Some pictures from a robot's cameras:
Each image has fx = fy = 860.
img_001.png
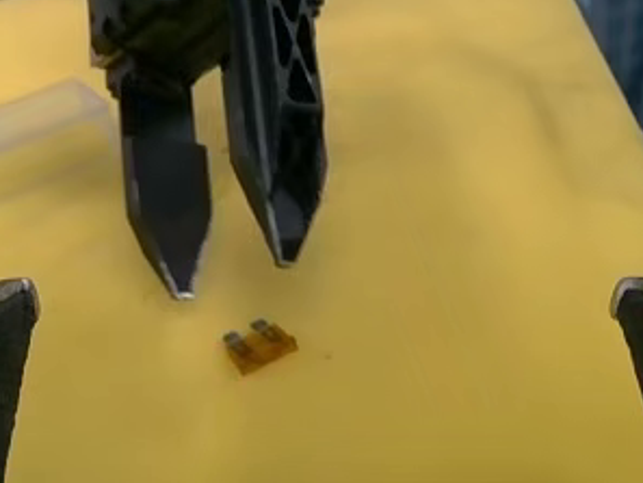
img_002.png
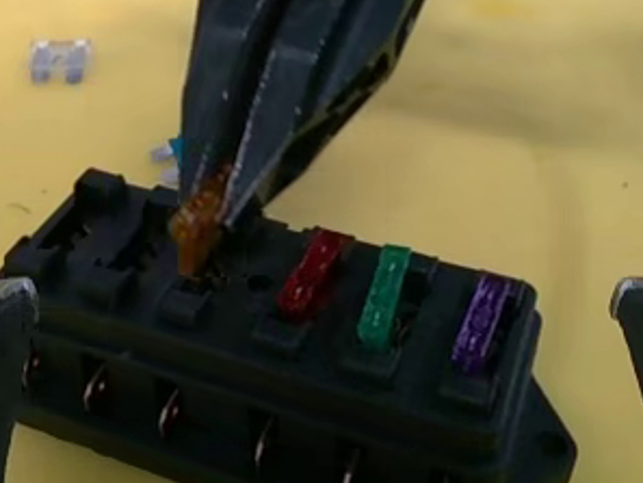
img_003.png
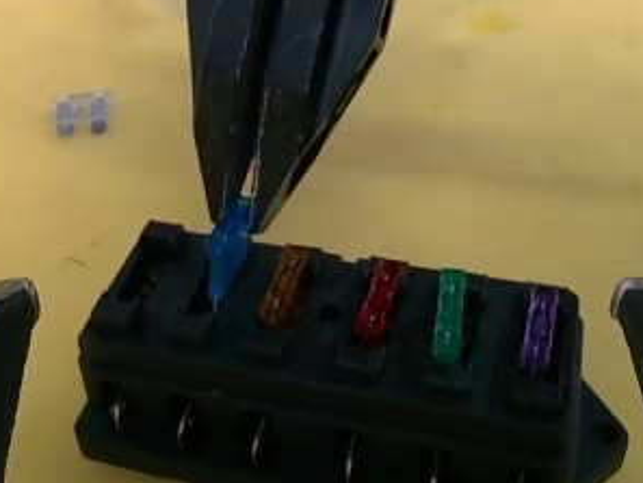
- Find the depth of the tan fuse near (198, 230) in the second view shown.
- 14.1 centimetres
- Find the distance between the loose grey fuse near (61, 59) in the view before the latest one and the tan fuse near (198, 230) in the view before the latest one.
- 13.2 centimetres
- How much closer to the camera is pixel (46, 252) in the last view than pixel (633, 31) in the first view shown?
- 70.0 centimetres
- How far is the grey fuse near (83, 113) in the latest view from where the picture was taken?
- 25.7 centimetres
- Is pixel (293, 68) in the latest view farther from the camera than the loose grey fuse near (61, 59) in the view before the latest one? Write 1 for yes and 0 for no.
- 0
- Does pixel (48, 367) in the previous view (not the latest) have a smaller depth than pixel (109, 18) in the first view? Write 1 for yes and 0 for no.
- 1
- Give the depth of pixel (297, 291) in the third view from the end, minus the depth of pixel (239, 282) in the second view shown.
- 12.4 centimetres
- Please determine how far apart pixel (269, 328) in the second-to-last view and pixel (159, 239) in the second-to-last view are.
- 3.0 centimetres
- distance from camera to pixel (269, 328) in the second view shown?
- 13.3 centimetres
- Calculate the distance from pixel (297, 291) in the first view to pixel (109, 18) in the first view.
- 10.0 centimetres
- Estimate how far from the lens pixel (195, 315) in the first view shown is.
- 26.2 centimetres
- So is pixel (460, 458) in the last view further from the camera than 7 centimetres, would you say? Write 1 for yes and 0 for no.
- 1
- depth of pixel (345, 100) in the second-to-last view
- 14.7 centimetres
